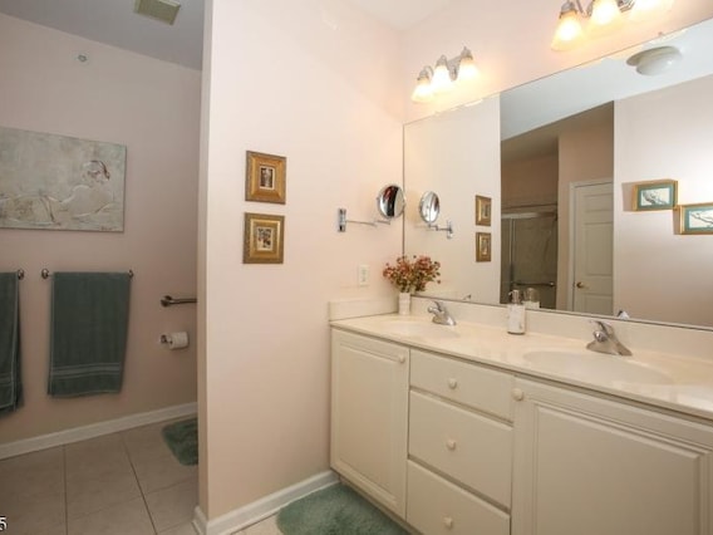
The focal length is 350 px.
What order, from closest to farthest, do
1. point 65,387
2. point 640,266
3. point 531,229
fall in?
point 640,266
point 531,229
point 65,387

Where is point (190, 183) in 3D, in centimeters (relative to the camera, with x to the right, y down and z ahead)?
(-126, -63, 260)

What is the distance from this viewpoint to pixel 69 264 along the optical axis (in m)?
2.16

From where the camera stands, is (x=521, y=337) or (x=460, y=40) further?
(x=460, y=40)

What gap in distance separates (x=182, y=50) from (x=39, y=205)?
53.0 inches

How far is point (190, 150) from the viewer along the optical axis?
2.59 metres

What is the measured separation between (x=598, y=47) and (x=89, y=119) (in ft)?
9.14

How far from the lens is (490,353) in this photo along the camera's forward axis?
1249mm

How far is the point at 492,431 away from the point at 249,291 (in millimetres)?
1092

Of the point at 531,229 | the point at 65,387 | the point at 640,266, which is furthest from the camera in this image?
the point at 65,387

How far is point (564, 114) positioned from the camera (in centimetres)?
160

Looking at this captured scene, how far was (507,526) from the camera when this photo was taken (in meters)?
1.13

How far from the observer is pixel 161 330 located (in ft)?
8.23

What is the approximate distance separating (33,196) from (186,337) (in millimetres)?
1257

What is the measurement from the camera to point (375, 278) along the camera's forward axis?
2068 millimetres

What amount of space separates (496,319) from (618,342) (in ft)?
1.66

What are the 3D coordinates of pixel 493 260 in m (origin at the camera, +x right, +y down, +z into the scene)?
(0.71, -0.04, 1.87)

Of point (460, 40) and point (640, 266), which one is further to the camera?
point (460, 40)

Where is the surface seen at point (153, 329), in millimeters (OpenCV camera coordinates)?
(-1464, 447, 2477)

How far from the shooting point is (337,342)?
1.80 metres

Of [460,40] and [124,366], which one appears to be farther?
[124,366]

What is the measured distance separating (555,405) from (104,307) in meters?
2.52

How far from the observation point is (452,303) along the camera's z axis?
1.94 meters
